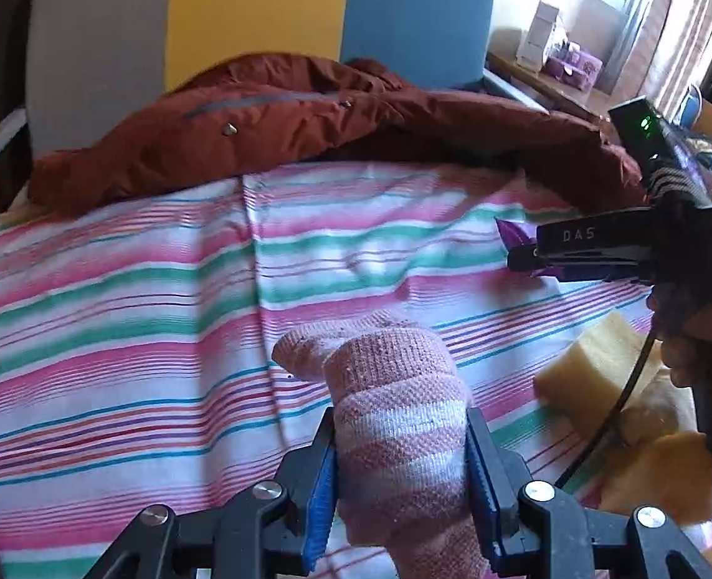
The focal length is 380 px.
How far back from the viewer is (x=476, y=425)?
0.10 metres

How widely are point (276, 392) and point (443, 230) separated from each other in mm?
194

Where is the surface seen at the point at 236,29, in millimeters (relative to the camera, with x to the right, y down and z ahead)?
(-265, -540, 637)

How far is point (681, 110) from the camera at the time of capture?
1.16m

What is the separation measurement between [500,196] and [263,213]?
0.22 meters

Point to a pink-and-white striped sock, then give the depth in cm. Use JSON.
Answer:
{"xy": [392, 379], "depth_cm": 10.2}

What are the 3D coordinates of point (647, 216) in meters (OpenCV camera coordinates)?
(0.142, -0.039, 0.147)

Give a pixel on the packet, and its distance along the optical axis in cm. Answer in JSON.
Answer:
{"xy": [511, 232], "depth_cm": 27.9}

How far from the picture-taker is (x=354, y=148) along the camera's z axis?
367 mm

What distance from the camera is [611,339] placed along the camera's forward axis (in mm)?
208

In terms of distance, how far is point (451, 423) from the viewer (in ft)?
0.31

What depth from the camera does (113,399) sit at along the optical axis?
6.98 inches

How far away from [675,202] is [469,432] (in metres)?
0.15

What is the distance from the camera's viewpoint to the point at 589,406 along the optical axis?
0.19 meters

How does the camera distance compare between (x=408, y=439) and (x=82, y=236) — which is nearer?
(x=408, y=439)

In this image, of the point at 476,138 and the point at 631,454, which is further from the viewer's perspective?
the point at 476,138

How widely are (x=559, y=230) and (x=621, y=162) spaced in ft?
0.76

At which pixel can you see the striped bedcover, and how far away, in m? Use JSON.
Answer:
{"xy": [118, 316], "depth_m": 0.214}

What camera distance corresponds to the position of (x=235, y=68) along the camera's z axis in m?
0.37
